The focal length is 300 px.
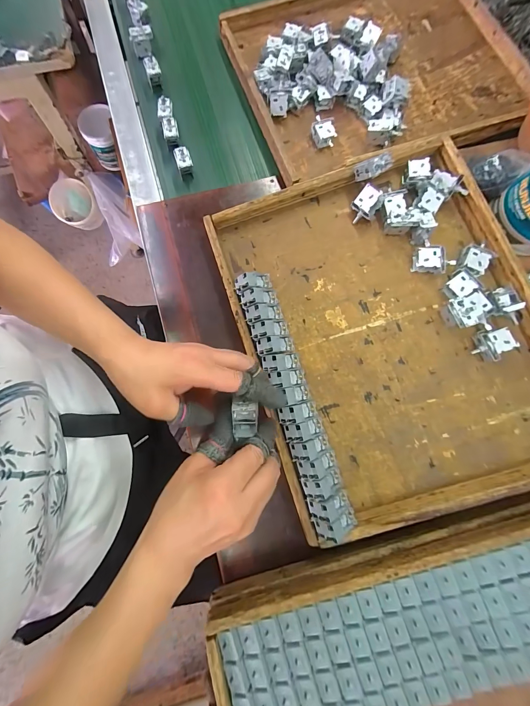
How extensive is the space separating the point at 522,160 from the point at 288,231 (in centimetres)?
35.1

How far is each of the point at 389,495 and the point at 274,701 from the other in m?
0.260

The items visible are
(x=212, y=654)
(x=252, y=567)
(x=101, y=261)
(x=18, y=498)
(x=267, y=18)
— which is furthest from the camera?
(x=101, y=261)

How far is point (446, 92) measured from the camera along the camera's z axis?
529mm

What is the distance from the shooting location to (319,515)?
0.400 metres

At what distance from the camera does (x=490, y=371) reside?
44.6cm

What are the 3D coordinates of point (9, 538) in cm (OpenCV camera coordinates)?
(-17.0, 12.1, 19.3)

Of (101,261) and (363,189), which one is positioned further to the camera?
(101,261)

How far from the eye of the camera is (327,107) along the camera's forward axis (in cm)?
51.3

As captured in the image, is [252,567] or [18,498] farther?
[252,567]

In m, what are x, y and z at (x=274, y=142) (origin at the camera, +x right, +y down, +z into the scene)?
(0.012, -0.369, 0.495)

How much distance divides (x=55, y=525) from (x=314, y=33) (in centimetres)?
77.6

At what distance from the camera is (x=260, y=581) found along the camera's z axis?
0.420 metres

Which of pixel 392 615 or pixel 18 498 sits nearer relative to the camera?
pixel 18 498

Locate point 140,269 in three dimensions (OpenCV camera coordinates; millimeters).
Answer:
(-538, -362, 1203)

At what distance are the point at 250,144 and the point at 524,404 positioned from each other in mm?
881

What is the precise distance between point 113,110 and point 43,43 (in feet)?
0.565

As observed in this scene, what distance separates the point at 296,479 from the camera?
0.427 meters

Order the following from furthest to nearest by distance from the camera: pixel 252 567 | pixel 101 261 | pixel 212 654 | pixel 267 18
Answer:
1. pixel 101 261
2. pixel 267 18
3. pixel 252 567
4. pixel 212 654

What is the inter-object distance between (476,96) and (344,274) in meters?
0.424

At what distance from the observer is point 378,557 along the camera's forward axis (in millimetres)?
415

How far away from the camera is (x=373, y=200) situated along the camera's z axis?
17.39 inches

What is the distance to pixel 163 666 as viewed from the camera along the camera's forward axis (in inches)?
39.66
